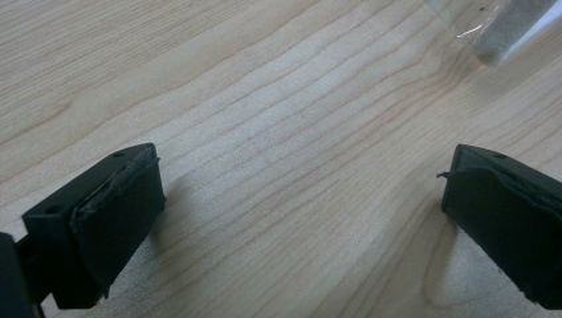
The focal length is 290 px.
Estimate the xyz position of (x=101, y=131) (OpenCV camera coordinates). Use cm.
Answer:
(-6.7, -1.0, 10.6)

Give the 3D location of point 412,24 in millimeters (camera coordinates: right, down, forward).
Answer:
(57, -58, 124)

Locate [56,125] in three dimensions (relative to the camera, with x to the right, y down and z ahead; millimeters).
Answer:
(-84, -13, 107)

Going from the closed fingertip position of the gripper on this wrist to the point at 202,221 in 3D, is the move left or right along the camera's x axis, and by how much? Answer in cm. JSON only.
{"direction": "left", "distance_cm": 3.6}

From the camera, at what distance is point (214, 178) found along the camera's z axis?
0.101m

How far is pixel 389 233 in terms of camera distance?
9.5 centimetres

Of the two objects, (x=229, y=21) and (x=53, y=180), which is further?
(x=229, y=21)

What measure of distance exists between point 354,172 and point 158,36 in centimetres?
9.9

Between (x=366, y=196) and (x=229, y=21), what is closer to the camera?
(x=366, y=196)

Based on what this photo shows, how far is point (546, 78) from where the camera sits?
11.5 cm

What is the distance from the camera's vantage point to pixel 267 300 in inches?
3.50

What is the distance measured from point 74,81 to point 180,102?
0.044 metres

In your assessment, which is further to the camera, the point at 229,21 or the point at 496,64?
the point at 229,21

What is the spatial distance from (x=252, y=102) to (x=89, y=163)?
0.206 feet

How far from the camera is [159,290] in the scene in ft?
0.293

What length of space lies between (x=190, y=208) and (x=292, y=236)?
0.117 feet

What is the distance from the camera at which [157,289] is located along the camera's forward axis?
8.9cm

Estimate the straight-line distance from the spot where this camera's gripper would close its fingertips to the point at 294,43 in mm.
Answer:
51

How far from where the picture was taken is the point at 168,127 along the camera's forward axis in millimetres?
107

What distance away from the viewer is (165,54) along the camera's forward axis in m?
0.118

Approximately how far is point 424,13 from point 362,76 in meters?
0.045

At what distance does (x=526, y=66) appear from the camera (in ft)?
0.385

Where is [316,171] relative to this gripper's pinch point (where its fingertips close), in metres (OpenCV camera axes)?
(0.003, 0.002, -0.009)

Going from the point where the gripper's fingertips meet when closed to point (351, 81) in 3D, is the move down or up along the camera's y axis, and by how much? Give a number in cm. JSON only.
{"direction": "up", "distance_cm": 3.3}

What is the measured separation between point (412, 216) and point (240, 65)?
0.283 ft
